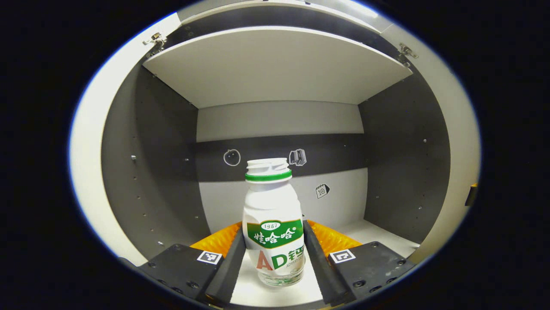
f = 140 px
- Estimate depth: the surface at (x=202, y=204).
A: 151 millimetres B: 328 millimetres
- B: 328 millimetres
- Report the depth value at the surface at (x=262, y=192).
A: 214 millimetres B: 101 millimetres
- B: 101 millimetres
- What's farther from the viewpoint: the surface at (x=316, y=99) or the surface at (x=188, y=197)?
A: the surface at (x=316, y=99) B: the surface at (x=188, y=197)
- A: the surface at (x=316, y=99)
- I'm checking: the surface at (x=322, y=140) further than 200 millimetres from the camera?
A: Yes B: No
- A: Yes
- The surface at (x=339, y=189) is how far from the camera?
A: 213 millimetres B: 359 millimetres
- B: 359 millimetres
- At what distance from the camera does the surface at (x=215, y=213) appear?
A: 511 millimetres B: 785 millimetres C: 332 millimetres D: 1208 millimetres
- C: 332 millimetres
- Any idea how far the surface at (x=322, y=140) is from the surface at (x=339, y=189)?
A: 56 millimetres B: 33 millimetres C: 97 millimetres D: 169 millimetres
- D: 169 millimetres
